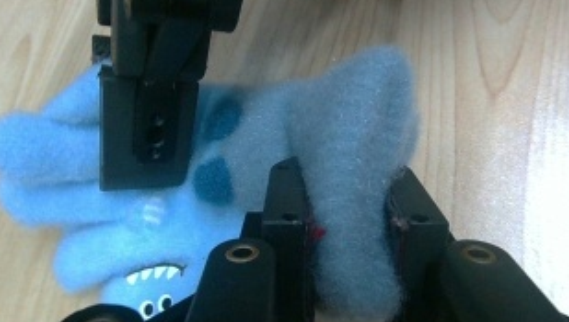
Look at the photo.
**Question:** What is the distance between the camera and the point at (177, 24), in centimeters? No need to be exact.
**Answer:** ~8 centimeters.

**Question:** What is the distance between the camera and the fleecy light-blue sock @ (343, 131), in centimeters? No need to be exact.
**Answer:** ~9 centimeters.

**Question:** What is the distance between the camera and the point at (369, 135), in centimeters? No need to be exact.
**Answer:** ~9 centimeters.

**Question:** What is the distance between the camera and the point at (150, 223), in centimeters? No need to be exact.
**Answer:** ~11 centimeters.

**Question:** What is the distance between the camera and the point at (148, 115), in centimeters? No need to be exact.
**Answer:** ~10 centimeters.

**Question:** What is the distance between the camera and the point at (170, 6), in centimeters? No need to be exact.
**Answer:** ~8 centimeters.

